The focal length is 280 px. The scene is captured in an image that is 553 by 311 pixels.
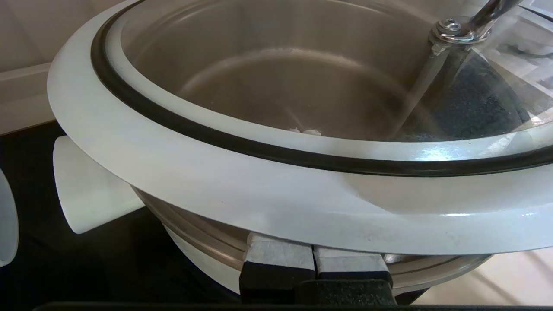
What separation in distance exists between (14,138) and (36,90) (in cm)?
6.4

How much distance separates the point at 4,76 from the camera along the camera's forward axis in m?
0.320

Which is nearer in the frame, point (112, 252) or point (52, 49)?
point (112, 252)

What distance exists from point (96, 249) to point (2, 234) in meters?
0.076

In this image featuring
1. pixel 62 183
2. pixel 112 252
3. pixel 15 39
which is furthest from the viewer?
pixel 15 39

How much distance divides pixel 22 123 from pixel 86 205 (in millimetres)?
222

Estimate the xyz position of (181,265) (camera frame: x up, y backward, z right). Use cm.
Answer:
(-9.0, -23.7, -8.1)

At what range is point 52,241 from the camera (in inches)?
9.38

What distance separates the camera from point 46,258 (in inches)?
9.08

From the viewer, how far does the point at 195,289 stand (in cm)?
22.6

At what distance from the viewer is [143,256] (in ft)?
0.786

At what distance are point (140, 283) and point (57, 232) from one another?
9.1 centimetres

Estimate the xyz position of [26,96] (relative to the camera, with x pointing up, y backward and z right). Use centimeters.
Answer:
(7.4, -32.6, -29.4)

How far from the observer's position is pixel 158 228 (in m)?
0.258

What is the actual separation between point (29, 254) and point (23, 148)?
128 millimetres

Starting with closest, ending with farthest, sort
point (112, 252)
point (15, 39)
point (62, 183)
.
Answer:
point (62, 183) < point (112, 252) < point (15, 39)

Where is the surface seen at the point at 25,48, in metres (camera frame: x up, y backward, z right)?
(0.131, -0.327, -0.296)

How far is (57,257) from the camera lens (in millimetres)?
232

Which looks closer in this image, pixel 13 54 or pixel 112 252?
pixel 112 252

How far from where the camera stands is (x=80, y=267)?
229 mm

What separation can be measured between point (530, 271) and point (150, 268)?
352 mm

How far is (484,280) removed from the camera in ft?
0.846
